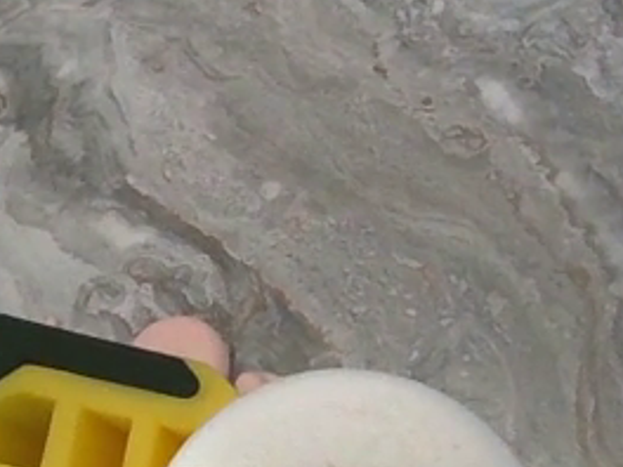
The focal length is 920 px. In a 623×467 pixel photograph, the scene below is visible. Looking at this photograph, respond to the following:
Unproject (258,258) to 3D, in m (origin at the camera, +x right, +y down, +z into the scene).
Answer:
(-0.025, 0.012, 0.432)

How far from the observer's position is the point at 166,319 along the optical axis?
42.9 centimetres

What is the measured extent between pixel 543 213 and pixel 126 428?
293 mm

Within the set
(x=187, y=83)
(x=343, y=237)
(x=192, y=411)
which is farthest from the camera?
(x=187, y=83)

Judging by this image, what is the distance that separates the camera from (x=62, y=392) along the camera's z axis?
0.426 feet

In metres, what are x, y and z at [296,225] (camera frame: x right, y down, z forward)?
(-0.008, -0.004, 0.434)

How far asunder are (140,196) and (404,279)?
0.503ft

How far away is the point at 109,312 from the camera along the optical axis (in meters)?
0.443

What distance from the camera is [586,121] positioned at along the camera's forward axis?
1.355 ft

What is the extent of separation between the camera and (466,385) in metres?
0.369

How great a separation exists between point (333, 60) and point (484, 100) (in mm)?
85

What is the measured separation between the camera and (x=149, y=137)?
1.625ft

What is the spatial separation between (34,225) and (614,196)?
292 millimetres

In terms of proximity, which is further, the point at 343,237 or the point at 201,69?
the point at 201,69

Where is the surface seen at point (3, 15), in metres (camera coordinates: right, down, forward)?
(-0.204, -0.145, 0.597)

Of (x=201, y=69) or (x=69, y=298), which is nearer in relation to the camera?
(x=69, y=298)

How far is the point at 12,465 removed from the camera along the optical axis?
13.0 centimetres

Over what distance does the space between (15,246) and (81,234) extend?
0.041 m

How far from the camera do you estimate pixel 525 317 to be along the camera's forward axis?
0.375 meters

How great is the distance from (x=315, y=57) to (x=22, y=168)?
0.178m

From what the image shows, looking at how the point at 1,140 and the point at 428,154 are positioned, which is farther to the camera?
the point at 1,140

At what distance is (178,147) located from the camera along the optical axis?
484 mm

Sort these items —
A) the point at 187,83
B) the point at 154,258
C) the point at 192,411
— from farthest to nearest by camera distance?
the point at 187,83 → the point at 154,258 → the point at 192,411
